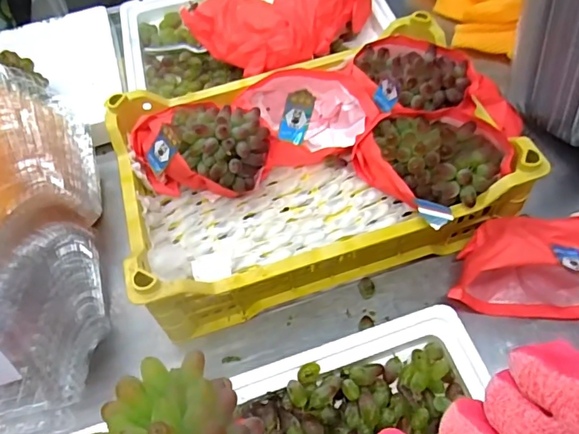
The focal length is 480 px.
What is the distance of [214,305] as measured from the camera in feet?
1.776

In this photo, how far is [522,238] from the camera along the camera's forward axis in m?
0.512

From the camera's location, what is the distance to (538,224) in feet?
1.713

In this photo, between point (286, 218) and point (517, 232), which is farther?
point (286, 218)

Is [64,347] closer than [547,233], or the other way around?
[64,347]

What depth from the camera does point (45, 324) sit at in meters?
0.426

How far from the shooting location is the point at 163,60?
0.794 m

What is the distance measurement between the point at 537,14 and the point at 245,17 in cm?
39.1

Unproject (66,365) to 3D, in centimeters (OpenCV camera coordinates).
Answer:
(-21.2, 14.1, 45.3)

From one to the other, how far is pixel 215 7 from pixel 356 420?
57.8 cm

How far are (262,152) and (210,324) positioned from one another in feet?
0.708

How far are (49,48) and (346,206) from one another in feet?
1.926

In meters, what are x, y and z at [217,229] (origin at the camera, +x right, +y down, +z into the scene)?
(-0.088, 0.015, 0.586)

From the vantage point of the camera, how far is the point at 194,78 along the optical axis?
2.521ft

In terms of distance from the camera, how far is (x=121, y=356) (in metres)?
0.568

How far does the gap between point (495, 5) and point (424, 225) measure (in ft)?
1.640

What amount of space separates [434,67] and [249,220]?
0.297 m

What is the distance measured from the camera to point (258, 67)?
68.9 cm

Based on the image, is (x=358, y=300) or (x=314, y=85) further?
(x=314, y=85)

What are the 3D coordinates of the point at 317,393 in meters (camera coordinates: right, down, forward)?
(0.027, 0.173, 0.466)

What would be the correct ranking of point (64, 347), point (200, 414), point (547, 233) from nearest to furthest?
point (200, 414) < point (64, 347) < point (547, 233)

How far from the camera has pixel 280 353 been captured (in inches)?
21.85

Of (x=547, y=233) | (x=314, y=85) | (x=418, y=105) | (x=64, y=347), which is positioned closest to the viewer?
(x=64, y=347)
